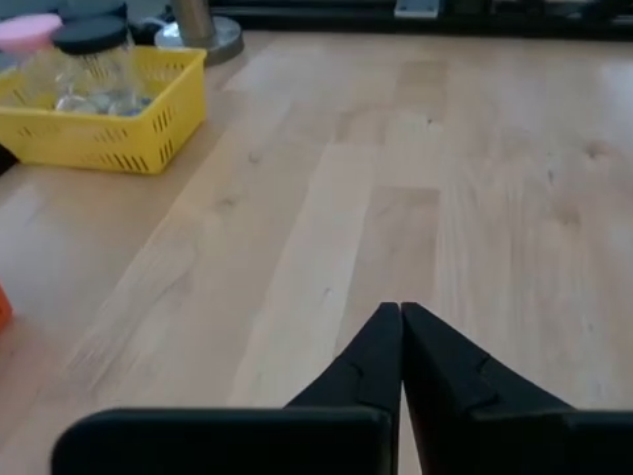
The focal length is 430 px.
Query: Say how far the surface at <81, 83> is from the surface at <319, 73>.
Result: I get 8.6 inches.
Query: Measure how far the surface at <327, 300> and the surface at <108, 314> are from each other.
Result: Just about 4.9 inches.
Query: Estimate the camera's range to the surface at <211, 226>.
Result: Maybe 11.7 inches.
Query: In terms of depth, which comes first from the camera: the surface at <327, 300> or the surface at <81, 83>?
Result: The surface at <327, 300> is the nearer one.
Query: Say the depth of the surface at <409, 243>.
Result: That's 10.5 inches.
Query: Estimate the depth separation of the surface at <319, 73> relative to the surface at <3, 190>.
Result: It's 3.7 inches farther away.
